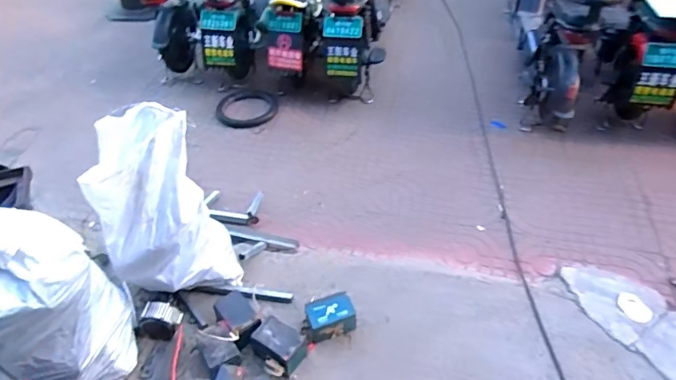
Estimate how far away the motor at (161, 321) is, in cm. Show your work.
Edge pixels: (138, 321), (182, 321)
Actual size ≈ 14.2 cm
Size in the image = 182 - 138 = 44 px
Focal length ≈ 480 px
Distance = focal length · actual size / size in the image = 480 · 14.2 / 44 = 154.9 cm
